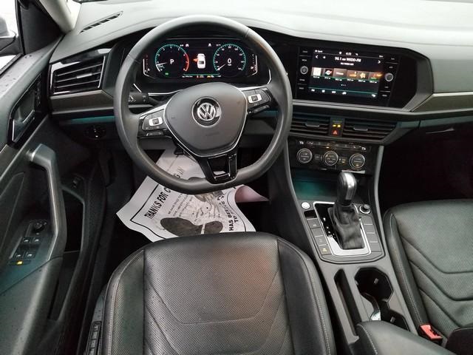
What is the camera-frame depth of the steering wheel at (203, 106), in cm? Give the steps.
Edges: (113, 104), (293, 104)
True span across the view ≈ 38.7 cm
Span in the image = 293 − 113 = 180 px
Focal length ≈ 360 px
Depth = focal length × true span / span in the image = 360 × 38.7 / 180 = 77.4 cm
